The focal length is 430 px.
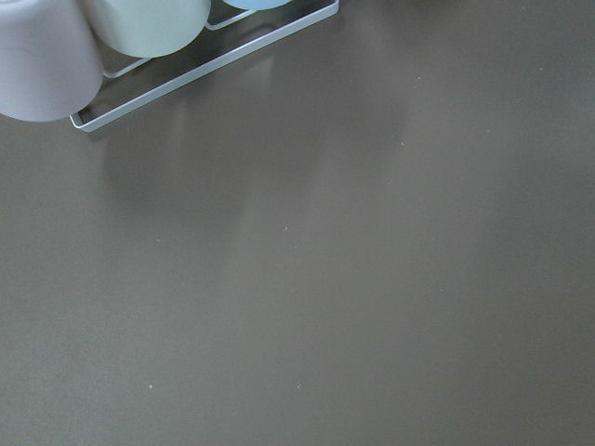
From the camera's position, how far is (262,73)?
34.7 cm

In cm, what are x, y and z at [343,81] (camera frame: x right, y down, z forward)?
(3.6, -11.4, 34.2)

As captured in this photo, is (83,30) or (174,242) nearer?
(83,30)

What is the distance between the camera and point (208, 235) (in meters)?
0.347

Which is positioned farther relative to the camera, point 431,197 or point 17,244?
point 17,244

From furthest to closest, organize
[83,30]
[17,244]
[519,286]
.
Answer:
[17,244] > [519,286] > [83,30]

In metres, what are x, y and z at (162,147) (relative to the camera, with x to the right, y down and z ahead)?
(-0.110, -0.064, 0.351)

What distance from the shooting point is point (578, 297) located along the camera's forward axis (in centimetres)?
32.8

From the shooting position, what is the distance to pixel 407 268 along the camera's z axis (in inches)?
13.25

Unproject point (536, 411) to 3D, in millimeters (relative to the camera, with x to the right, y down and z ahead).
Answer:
(182, 142, 328)

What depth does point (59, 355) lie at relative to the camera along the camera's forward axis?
1.161ft

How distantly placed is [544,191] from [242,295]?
24.7 cm

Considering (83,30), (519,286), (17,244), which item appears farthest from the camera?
(17,244)

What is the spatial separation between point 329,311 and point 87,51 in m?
0.242

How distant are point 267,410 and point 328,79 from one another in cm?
26.7

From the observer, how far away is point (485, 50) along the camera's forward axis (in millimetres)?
335

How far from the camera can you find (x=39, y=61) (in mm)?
230

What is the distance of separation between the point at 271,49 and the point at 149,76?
0.102m

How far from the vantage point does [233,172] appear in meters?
0.347

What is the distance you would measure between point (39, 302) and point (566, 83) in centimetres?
45.4

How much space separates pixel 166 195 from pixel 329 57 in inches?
6.73

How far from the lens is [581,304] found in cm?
32.8

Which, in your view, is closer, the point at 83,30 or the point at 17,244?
the point at 83,30
